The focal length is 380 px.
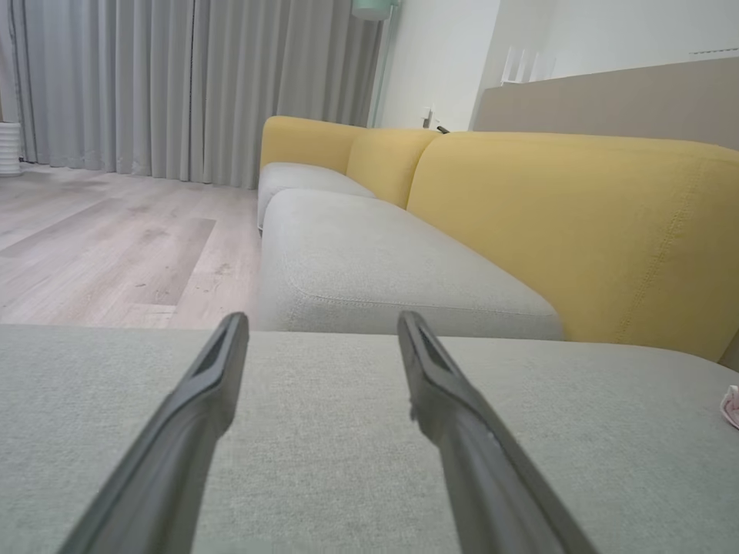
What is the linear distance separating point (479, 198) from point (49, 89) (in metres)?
3.510

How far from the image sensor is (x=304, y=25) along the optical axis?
314.4 centimetres

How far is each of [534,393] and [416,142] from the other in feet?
4.916

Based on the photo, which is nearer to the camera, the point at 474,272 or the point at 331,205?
the point at 474,272

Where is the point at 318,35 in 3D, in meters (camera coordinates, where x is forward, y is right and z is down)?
(3.198, -0.433, -2.043)

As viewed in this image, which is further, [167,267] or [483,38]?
[483,38]

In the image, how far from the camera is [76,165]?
294.3 centimetres

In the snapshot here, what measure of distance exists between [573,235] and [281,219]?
72.7 centimetres

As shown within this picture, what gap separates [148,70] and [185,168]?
0.810 metres

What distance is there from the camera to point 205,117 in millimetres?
3146

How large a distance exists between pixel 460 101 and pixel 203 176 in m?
2.360

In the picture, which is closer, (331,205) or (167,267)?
(331,205)

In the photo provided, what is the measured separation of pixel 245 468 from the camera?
0.709ft

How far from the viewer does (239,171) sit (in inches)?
132.80

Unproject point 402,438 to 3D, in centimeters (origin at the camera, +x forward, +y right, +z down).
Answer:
(27.0, 2.3, 11.6)

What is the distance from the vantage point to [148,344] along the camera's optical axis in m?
0.333

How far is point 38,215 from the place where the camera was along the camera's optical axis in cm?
167.0

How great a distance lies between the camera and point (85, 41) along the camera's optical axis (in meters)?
2.697

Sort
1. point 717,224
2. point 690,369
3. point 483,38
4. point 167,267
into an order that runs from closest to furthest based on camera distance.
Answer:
point 690,369 < point 717,224 < point 167,267 < point 483,38

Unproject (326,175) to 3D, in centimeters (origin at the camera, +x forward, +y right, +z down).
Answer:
(219.4, -25.0, -58.5)

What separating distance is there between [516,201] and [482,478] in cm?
103.7

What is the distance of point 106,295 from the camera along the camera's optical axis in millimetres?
1099

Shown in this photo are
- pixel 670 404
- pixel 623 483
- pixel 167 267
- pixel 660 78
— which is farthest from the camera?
pixel 167 267
